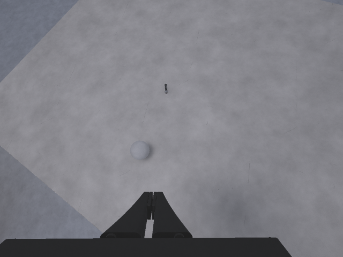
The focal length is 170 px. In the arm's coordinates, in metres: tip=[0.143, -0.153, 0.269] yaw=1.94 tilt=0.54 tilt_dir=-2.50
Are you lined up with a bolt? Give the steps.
Bolt: pixel (166, 90)
Going straight down, the gripper lands at: (179, 191)
Gap right in the image: about -0.029 m
Gap up in the image: about 0.245 m
Image right, in the arm's axes = (cos(yaw), sin(yaw)) = (cos(1.94), sin(1.94)) = (-0.361, 0.933)
Image up, in the arm's axes = (-sin(yaw), cos(yaw)) = (-0.933, -0.361)
Move = gap right * image right + gap up * image up = -0.029 * (-0.361, 0.933) + 0.245 * (-0.933, -0.361) = (-0.218, -0.116) m
Goal = tip + move = (0.143, -0.153) + (-0.218, -0.116) = (-0.075, -0.269) m
Length of the move = sqrt((-0.218)^2 + (-0.116)^2) = 0.247 m
Lined up (within 0.02 m)? 0.247 >= 0.02, so no
